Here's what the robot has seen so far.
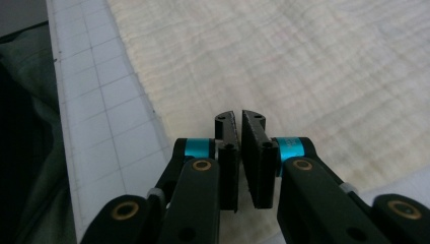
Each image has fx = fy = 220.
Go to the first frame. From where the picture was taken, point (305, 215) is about 5.5 cm away.
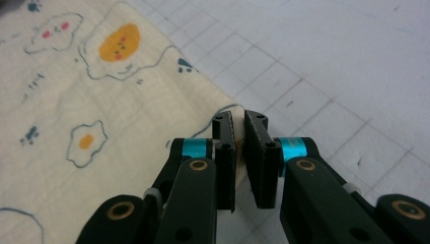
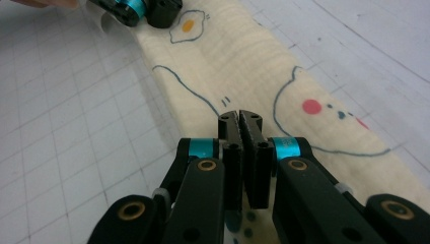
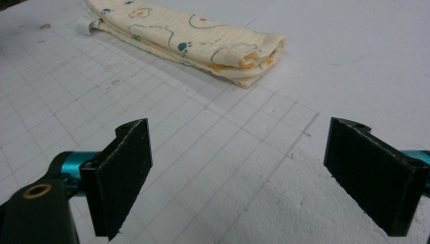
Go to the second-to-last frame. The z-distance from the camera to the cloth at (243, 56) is 12.2 cm.
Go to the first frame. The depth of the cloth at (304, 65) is 13.1 cm.
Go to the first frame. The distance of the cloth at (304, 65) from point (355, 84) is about 2.9 cm.
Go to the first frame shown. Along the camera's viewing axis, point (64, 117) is 13.2 cm out.
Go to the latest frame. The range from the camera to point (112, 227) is 7.0 cm.
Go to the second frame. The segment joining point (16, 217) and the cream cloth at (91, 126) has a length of 6.6 cm.
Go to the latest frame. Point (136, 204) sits 14.3 cm from the camera.
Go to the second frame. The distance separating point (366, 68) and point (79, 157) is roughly 17.4 cm.
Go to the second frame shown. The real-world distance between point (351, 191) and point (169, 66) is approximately 12.5 cm.
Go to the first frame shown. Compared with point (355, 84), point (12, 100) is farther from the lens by 10.1 cm.
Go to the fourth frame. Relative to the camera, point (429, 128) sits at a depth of 15.0 cm.
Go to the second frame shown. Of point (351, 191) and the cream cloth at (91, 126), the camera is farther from the cream cloth at (91, 126).
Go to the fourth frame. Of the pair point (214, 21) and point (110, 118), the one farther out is point (214, 21).
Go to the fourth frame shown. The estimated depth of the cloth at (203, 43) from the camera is 21.1 cm.
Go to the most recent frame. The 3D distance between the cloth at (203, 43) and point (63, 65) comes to 18.4 cm.
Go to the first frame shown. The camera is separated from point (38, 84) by 25.5 cm.
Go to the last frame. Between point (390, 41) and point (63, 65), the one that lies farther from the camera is point (63, 65).
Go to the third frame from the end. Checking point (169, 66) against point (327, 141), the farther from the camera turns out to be point (169, 66).
